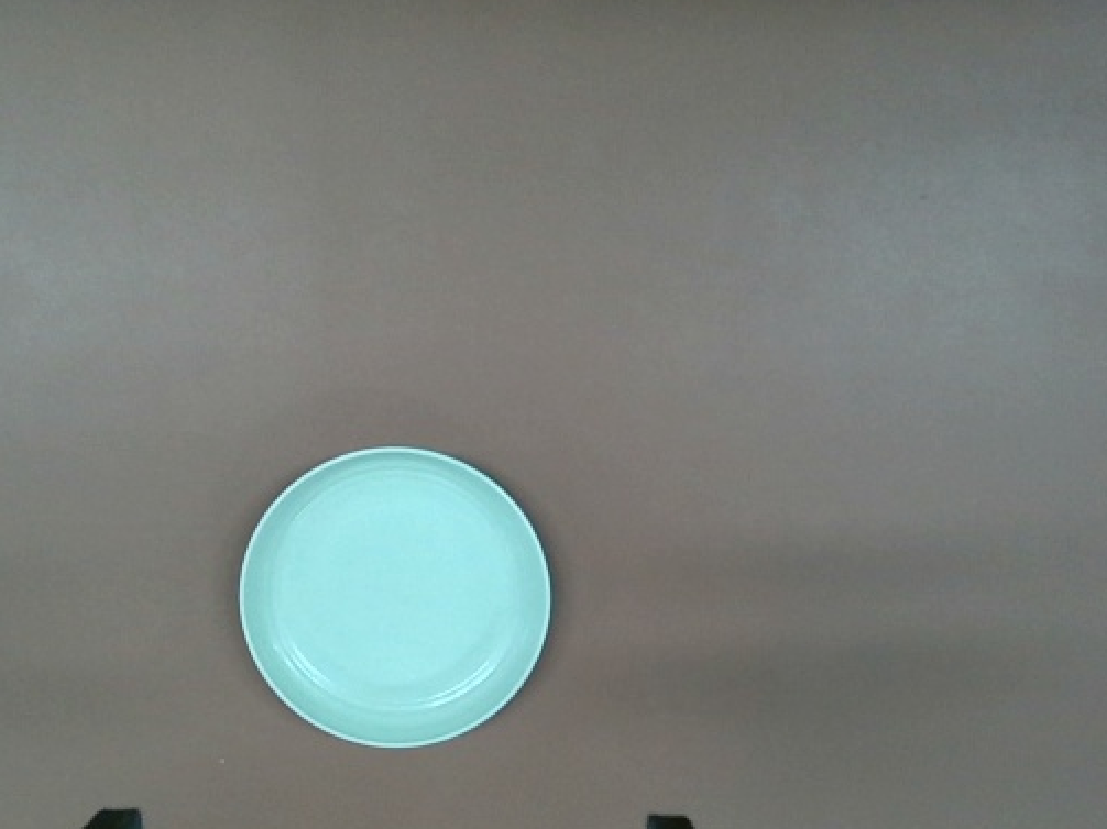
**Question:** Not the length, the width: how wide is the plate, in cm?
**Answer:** About 19.8 centimeters.

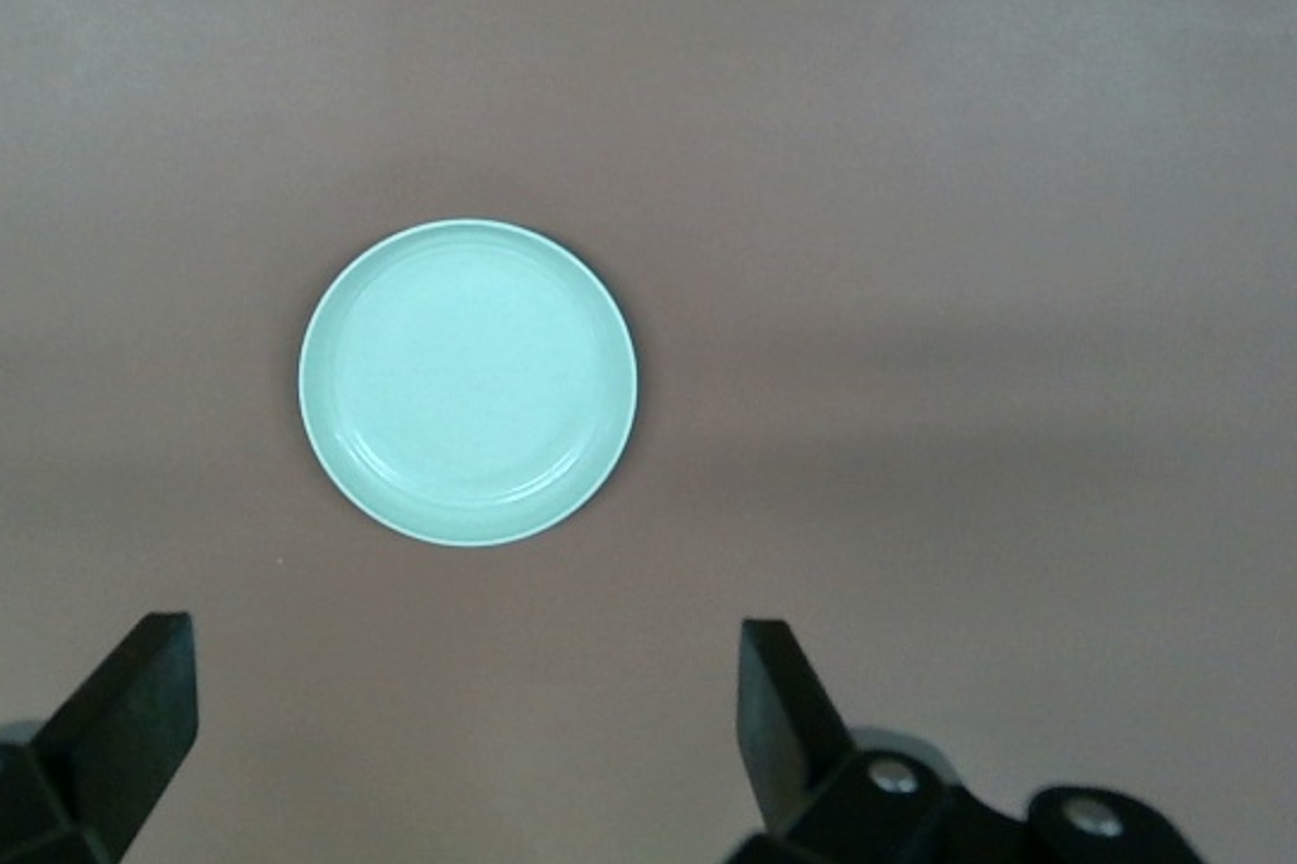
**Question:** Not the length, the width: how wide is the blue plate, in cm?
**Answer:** About 19.8 centimeters.

